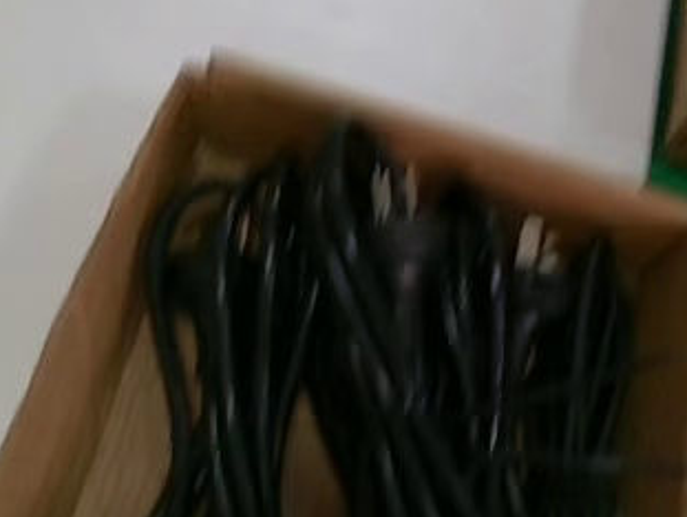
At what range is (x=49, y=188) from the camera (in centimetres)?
32.5

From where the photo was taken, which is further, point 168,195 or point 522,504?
point 168,195

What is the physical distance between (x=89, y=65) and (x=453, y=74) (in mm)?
147

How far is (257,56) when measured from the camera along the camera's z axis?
36.1 cm

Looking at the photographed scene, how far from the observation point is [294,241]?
0.935 feet

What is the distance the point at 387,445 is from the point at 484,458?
0.133 feet

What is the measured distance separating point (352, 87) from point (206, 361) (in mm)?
144

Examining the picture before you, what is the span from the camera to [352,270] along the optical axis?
26.5 centimetres

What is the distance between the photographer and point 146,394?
11.72 inches

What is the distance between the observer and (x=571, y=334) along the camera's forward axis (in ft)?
0.964

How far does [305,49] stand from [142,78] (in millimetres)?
67

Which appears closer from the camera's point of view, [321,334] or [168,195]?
[321,334]

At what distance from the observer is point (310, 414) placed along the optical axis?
301mm

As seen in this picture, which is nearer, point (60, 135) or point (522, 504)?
point (522, 504)

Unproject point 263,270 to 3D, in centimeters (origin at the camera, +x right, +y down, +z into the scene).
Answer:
(-2.4, 0.4, 27.3)

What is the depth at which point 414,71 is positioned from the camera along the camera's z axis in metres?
0.370

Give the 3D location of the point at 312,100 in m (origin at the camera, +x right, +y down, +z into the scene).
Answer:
(-0.010, -0.053, 0.296)
